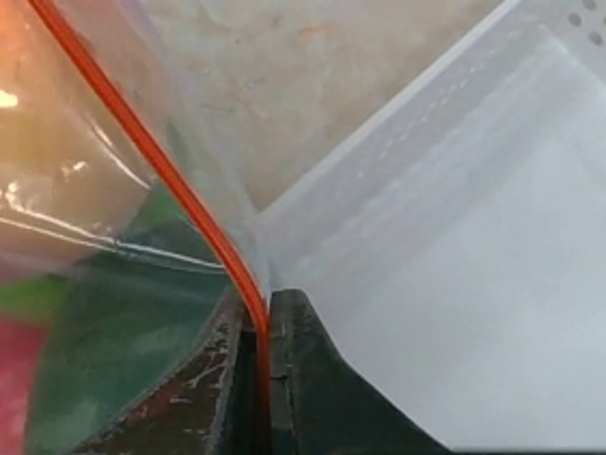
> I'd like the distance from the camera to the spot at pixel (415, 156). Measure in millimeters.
429
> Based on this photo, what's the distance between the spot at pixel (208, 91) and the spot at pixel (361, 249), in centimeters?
11.1
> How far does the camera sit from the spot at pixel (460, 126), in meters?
0.439
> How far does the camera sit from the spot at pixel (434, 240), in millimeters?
420
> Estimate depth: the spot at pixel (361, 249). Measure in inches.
16.3
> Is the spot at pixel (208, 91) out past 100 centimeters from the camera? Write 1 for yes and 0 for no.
0
